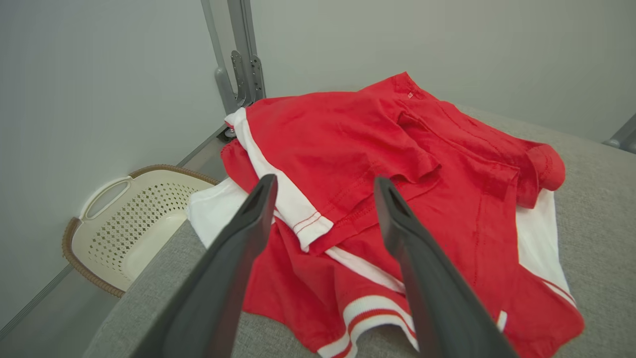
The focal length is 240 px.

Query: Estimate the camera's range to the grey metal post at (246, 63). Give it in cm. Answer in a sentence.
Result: Looking through the camera, the grey metal post at (246, 63) is about 62.8 centimetres away.
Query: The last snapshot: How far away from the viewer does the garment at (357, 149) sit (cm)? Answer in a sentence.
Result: Relative to the camera, the garment at (357, 149) sits at a depth of 19.1 centimetres.
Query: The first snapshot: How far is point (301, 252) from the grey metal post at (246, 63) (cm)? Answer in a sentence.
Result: Taking depth into account, point (301, 252) and the grey metal post at (246, 63) are 60.8 centimetres apart.
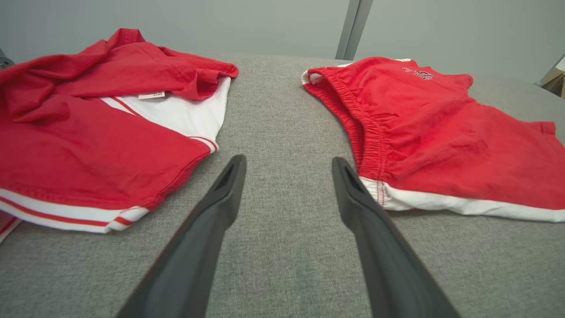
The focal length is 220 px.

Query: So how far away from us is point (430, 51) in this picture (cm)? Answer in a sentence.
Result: The distance between the lens and point (430, 51) is 65.4 centimetres.
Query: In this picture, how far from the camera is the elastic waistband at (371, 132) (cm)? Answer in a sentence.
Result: From the lens, the elastic waistband at (371, 132) is about 18.1 centimetres away.
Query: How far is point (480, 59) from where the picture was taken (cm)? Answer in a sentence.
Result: In this image, the depth of point (480, 59) is roughly 68.4 centimetres.
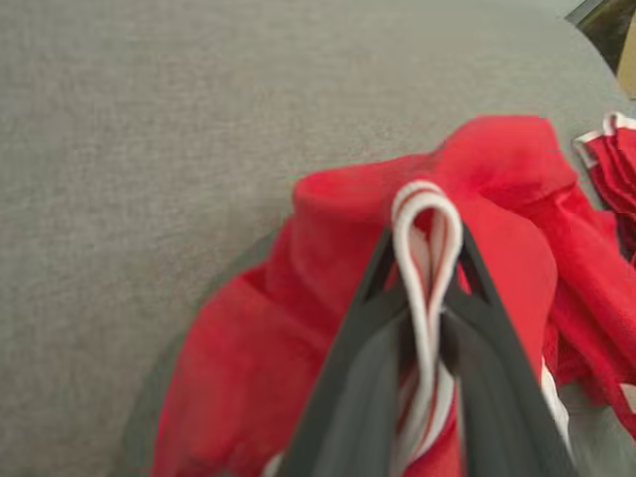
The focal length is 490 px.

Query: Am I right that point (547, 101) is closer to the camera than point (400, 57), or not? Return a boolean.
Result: False
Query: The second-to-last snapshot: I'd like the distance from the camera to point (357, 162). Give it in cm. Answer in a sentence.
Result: The depth of point (357, 162) is 18.1 centimetres.
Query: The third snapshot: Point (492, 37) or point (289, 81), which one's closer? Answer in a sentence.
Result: Comparing point (289, 81) and point (492, 37), the smaller distance from the camera belongs to point (289, 81).
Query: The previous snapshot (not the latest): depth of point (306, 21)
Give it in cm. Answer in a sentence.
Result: The camera is separated from point (306, 21) by 53.9 centimetres.
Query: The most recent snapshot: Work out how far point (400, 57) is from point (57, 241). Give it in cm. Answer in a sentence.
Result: The estimated distance from point (57, 241) to point (400, 57) is 17.6 centimetres.
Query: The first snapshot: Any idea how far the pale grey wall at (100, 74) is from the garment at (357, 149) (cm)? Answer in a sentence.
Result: The garment at (357, 149) lies at a distance from the pale grey wall at (100, 74) of about 43.2 centimetres.
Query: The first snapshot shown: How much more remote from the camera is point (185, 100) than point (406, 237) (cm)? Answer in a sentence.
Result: Point (185, 100) is more remote from the camera than point (406, 237) by 45.7 centimetres.
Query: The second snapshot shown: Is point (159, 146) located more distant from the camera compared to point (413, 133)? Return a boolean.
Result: False
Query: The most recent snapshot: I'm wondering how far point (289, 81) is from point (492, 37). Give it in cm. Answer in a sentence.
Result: The straight-line distance between point (492, 37) and point (289, 81) is 16.1 centimetres.
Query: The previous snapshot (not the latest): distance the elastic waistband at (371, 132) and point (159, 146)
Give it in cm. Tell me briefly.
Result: Straight-line distance, the elastic waistband at (371, 132) to point (159, 146): 16.4 centimetres.
